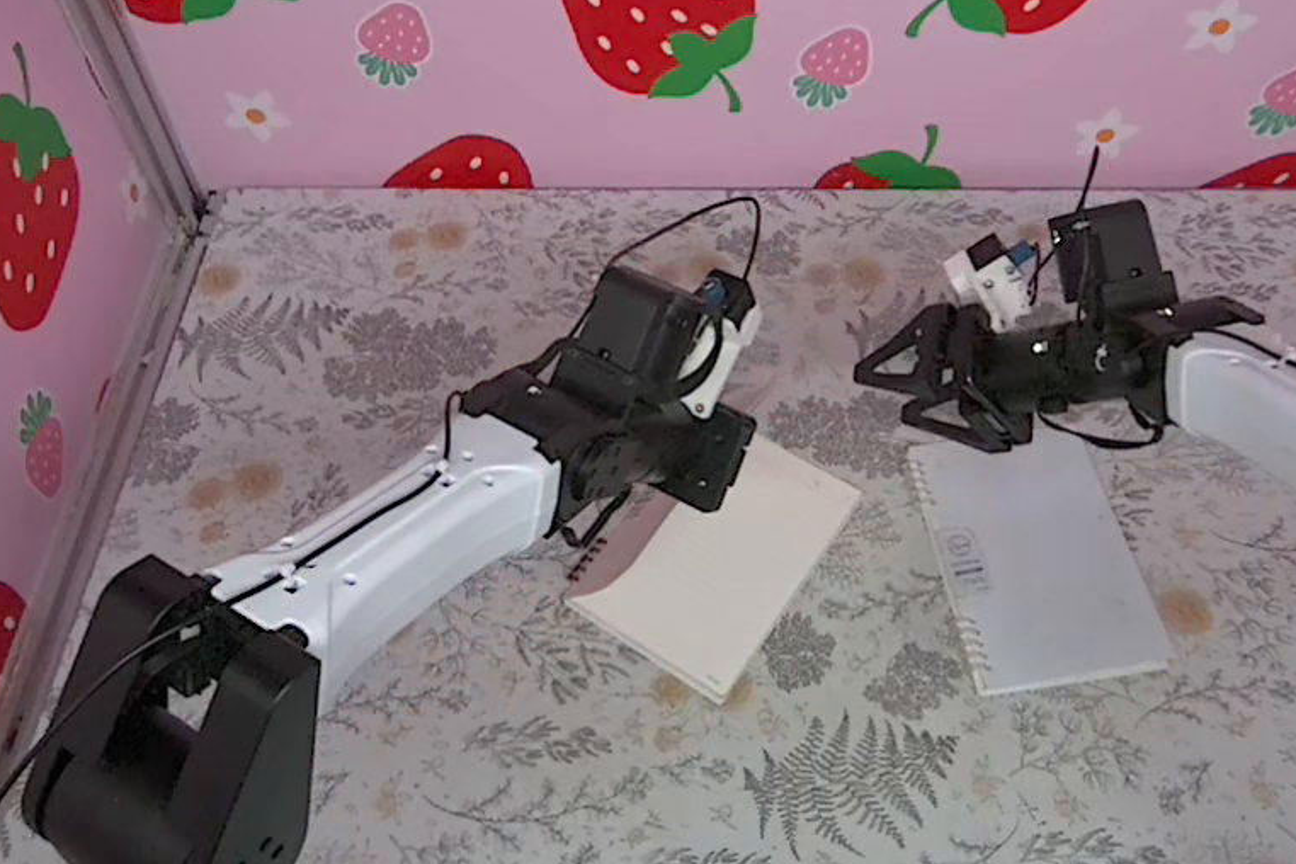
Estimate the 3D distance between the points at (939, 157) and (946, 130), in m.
0.035
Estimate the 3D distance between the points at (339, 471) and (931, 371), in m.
0.512
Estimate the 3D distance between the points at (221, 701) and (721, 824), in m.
0.493
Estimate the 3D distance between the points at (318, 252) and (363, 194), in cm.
7.9
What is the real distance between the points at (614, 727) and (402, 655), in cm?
17.0
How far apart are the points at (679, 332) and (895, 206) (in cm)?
57.1
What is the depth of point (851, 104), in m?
1.194
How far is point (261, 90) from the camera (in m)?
1.177
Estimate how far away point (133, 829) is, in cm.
45.8
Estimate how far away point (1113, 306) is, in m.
0.779
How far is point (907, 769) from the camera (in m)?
0.879
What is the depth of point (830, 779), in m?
0.874
